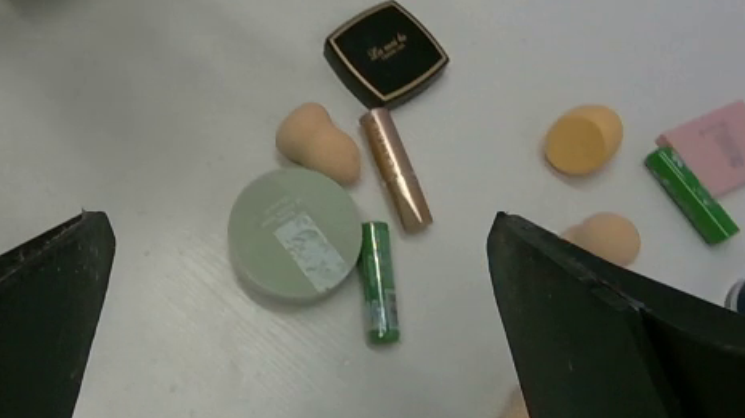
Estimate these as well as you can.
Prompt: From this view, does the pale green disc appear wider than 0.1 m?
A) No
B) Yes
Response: A)

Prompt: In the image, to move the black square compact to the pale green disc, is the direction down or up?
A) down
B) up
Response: A)

